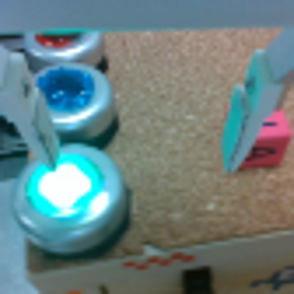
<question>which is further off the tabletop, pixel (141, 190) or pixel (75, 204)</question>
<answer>pixel (75, 204)</answer>
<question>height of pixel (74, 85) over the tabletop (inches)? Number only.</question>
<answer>1.7</answer>
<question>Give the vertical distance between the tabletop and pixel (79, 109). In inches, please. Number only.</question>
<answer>1.5</answer>
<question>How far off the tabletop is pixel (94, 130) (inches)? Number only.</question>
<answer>1.0</answer>
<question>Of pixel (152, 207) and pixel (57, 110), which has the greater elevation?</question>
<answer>pixel (57, 110)</answer>
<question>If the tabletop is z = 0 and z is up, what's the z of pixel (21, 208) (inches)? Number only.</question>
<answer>1.4</answer>
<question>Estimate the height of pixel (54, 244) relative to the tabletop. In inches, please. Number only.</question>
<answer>1.0</answer>
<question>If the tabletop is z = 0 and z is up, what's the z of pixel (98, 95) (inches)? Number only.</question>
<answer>1.5</answer>
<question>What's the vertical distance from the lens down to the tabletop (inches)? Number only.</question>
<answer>8.8</answer>
